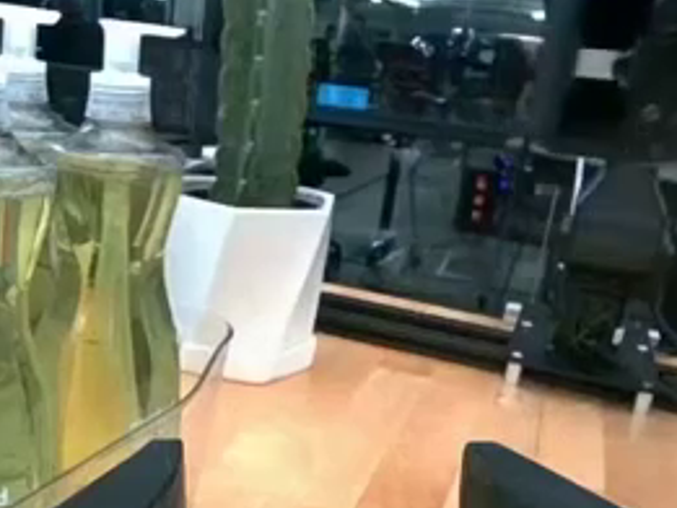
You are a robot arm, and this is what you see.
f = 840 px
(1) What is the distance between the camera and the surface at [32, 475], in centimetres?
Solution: approximately 32.4 centimetres
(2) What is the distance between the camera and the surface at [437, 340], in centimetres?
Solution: approximately 79.8 centimetres
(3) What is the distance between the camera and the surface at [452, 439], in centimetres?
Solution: approximately 61.4 centimetres
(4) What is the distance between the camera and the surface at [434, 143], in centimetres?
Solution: approximately 398.7 centimetres
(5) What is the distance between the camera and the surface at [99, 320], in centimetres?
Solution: approximately 37.0 centimetres
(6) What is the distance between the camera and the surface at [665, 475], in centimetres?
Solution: approximately 60.6 centimetres
